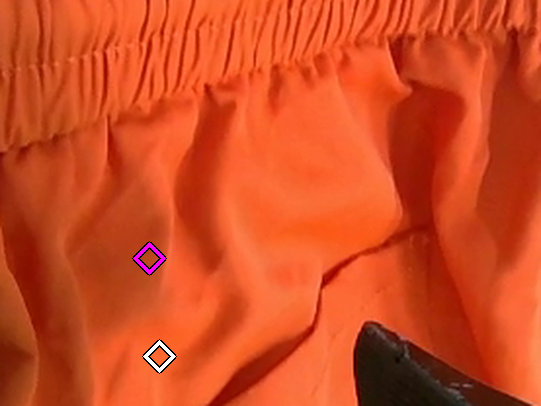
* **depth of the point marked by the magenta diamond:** 0.152 m
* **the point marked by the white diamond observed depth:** 0.162 m
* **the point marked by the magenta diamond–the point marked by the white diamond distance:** 0.024 m
